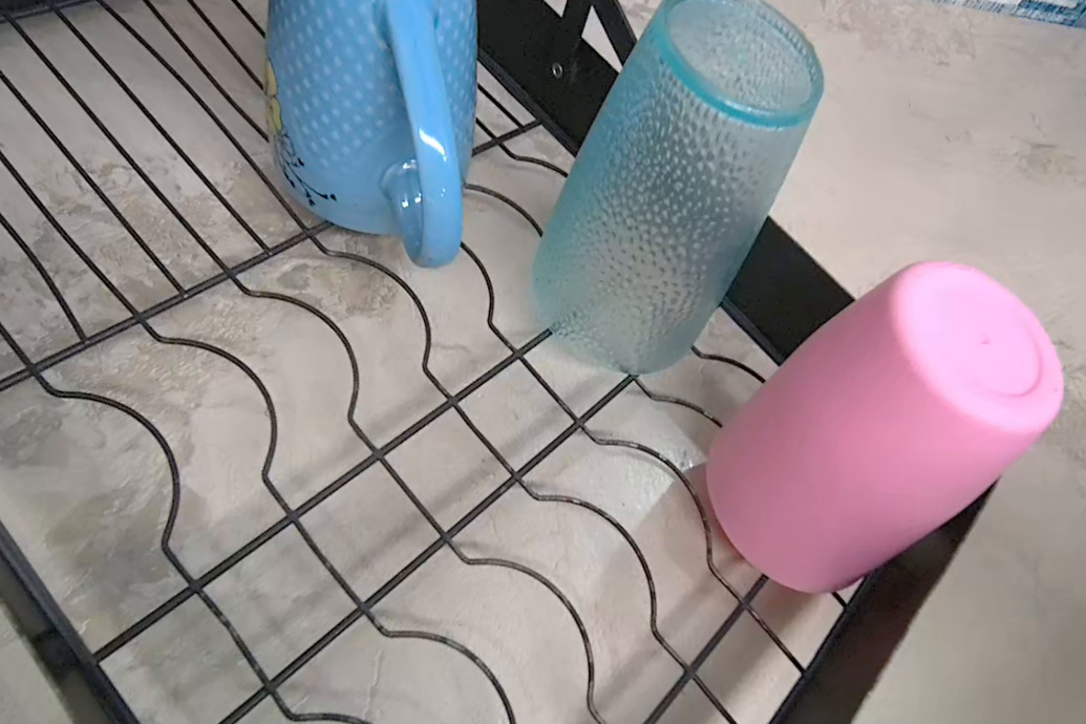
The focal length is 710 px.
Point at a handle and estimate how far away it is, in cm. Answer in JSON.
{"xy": [426, 185], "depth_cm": 23.9}
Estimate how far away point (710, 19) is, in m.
0.219
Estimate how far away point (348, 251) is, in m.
0.294
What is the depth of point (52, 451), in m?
0.227
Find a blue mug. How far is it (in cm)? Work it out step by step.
Position in the image: (369, 80)
Edges: (268, 56), (474, 56)
Size in pixels = 474 - 268 = 206 px
True size ≈ 7.4 cm
Depth = focal length * true size / size in pixels = 710 * 7.4 / 206 = 25.5 cm
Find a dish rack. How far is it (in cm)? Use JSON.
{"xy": [369, 578], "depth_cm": 23.8}
